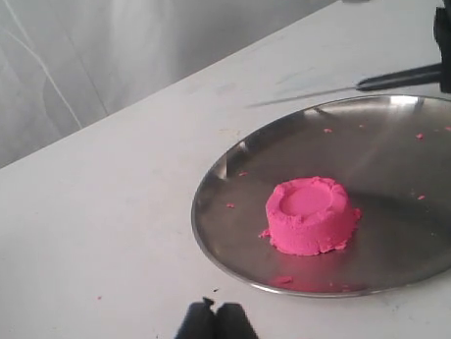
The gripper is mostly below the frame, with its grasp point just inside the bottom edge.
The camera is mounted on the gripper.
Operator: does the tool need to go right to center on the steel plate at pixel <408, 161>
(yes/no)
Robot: yes
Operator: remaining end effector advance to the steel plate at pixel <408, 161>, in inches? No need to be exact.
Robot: Roughly 12 in.
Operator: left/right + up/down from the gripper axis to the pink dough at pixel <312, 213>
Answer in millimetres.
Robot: Go 72 mm to the right and 54 mm down.
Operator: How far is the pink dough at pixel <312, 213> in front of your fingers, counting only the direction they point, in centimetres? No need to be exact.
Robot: 23 cm from the fingertips.
